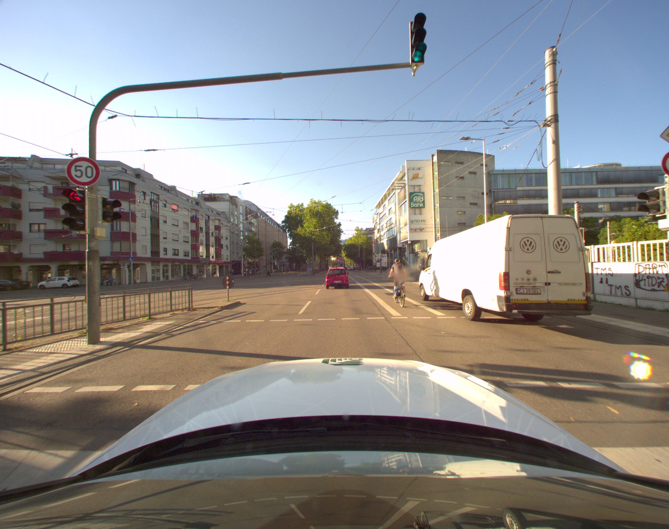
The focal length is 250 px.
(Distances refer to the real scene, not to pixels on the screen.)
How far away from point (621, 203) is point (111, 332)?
84195mm

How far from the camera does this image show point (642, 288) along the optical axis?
7.37 m

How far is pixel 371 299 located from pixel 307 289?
22.1 feet

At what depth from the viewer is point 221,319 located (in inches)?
285

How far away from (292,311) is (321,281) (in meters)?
16.8

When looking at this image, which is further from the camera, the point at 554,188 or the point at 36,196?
the point at 36,196

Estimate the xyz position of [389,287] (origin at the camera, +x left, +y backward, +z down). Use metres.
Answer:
(-3.30, -16.60, 1.60)

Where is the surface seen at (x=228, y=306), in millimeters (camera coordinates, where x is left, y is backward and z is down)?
(4203, -9487, 1645)

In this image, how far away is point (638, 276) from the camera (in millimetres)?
7430

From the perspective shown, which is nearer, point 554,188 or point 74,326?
point 74,326

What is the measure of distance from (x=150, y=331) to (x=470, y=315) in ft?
26.7

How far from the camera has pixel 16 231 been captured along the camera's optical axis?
3234 cm

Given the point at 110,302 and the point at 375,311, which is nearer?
the point at 375,311

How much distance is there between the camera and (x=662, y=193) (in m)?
55.0

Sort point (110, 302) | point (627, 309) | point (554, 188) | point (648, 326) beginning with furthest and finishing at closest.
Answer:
point (110, 302)
point (554, 188)
point (627, 309)
point (648, 326)

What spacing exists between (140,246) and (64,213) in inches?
340

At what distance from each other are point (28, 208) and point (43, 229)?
10.1ft

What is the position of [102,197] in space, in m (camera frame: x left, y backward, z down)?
(5.16, -5.45, -1.41)

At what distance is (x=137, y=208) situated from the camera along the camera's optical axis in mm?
37681

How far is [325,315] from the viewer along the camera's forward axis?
750 cm

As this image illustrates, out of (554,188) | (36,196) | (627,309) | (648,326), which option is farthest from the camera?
(36,196)

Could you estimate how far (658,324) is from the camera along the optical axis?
5.76 meters

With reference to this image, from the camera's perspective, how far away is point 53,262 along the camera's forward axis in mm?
33585
